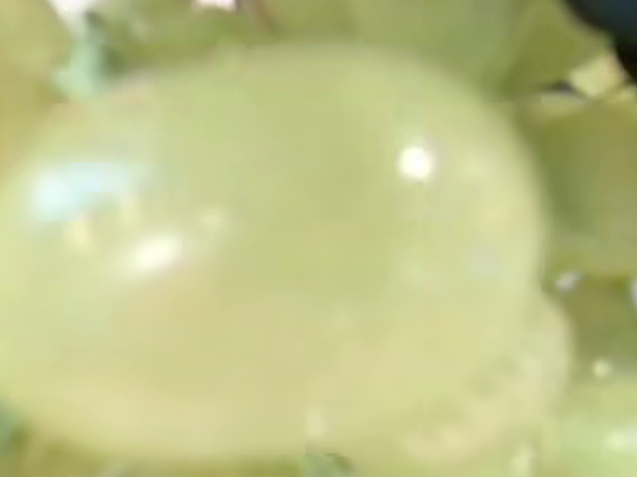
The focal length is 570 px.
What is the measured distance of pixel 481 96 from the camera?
0.067 m

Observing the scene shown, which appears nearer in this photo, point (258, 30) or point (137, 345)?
point (137, 345)

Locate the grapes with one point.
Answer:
(253, 245)

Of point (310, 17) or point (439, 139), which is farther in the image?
point (310, 17)

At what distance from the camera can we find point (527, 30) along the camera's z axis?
0.206 feet

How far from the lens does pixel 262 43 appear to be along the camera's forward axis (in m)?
0.077

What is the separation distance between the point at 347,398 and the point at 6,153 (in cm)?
3.7

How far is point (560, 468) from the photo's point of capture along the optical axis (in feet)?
0.234

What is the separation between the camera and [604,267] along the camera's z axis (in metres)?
0.071

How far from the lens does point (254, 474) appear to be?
0.059 meters

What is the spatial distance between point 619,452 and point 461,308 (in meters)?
0.033

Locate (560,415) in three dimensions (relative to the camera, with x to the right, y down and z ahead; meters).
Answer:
(0.030, 0.022, 0.071)

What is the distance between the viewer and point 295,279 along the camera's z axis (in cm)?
5.3

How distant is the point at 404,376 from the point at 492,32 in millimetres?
38

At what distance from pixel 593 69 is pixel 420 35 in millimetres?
24

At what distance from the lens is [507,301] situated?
0.189 ft

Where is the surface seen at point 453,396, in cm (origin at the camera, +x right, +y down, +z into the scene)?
(1.4, 1.7, 6.1)
